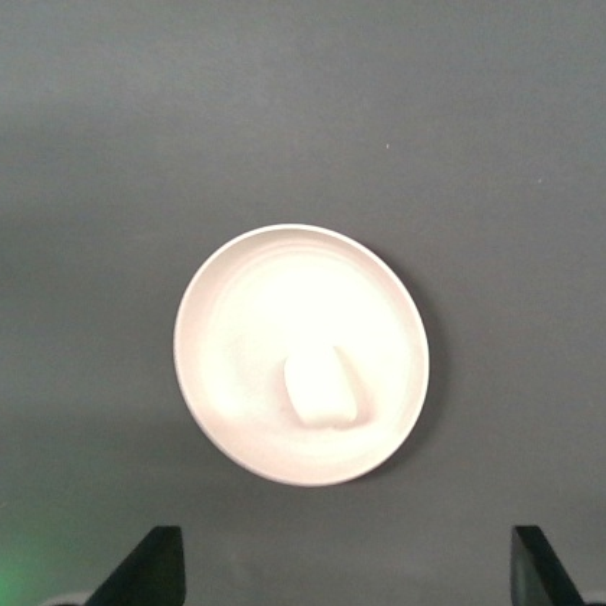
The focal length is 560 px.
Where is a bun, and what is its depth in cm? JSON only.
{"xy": [322, 388], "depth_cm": 42.1}
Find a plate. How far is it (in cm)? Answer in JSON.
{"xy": [240, 303], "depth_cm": 42.2}
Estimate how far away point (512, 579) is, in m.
0.15
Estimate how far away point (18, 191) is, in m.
0.45
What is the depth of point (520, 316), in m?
0.40
